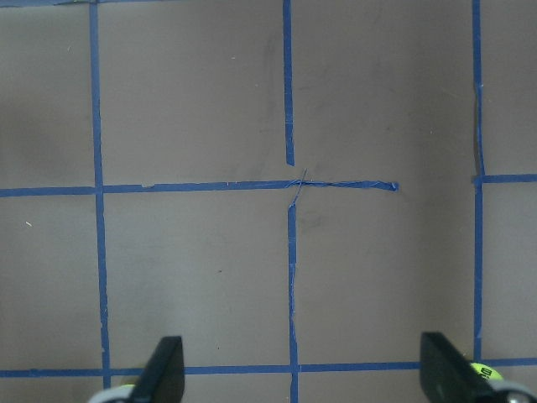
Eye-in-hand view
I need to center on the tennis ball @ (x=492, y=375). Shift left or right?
Right
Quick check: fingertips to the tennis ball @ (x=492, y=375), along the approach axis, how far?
Around 12.0 in
